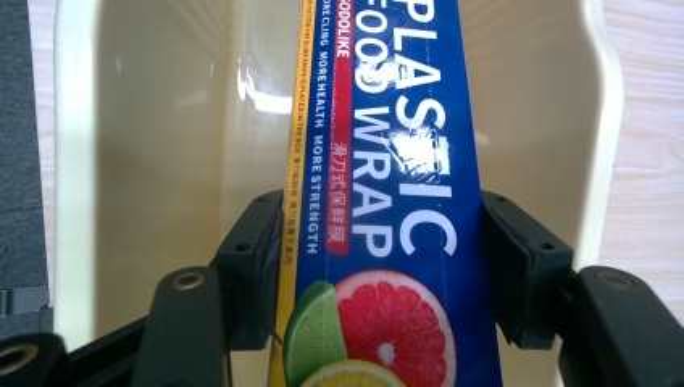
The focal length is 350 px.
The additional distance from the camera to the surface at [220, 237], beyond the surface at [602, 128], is 12.8 centimeters.
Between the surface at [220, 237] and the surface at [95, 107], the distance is 15.9 centimeters.
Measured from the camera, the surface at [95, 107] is 9.5 centimeters away.
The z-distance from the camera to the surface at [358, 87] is 10.3 centimeters.
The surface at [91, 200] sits 9.7 centimeters from the camera.
